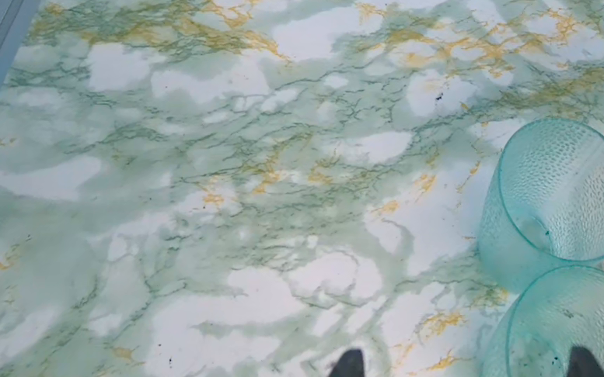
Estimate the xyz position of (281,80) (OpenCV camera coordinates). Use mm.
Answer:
(-14, -83, 435)

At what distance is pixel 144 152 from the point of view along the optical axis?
0.424 meters

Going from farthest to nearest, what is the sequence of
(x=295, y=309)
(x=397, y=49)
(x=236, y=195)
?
(x=397, y=49) → (x=236, y=195) → (x=295, y=309)

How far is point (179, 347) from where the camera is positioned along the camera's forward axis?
37.4 cm

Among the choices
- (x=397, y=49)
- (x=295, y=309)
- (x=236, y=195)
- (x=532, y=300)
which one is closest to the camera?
(x=532, y=300)

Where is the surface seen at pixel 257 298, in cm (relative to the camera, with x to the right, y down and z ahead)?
(-2.2, 6.2, 37.9)

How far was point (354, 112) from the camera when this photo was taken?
1.377 ft

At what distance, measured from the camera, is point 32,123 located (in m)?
0.439

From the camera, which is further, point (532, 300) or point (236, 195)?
point (236, 195)

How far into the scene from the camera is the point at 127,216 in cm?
40.8

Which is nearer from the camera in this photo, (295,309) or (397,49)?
(295,309)

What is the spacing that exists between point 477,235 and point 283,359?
14.6 cm

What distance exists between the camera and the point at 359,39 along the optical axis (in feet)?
1.459

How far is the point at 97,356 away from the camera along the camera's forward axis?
379 mm

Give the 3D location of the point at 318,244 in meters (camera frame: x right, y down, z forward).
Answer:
(0.015, 0.034, 0.386)

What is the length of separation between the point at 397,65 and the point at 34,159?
0.261m

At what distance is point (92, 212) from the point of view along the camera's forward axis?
41.1cm

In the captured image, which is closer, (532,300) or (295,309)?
(532,300)

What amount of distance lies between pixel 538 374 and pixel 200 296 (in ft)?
0.724

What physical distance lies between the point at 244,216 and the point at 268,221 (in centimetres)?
1.7

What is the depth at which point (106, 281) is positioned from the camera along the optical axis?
0.394 metres

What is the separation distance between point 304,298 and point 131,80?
0.208 m

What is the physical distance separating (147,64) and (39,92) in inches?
2.80
